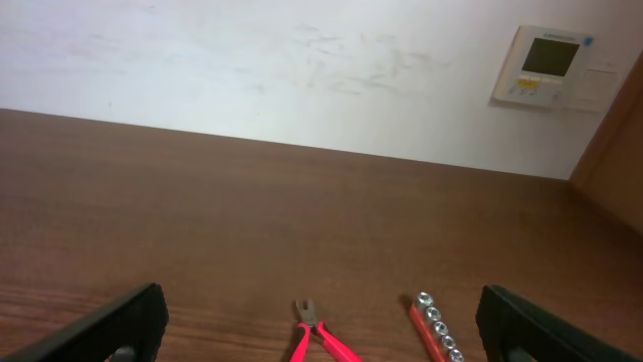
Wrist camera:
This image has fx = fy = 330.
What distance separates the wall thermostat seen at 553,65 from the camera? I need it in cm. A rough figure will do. 57 cm
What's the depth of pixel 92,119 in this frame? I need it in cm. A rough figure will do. 60 cm
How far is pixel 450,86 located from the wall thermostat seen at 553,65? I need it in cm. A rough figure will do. 18 cm
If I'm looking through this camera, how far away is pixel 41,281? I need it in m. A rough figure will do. 0.29 m
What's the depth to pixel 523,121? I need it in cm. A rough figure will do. 62 cm
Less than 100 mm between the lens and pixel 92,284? no
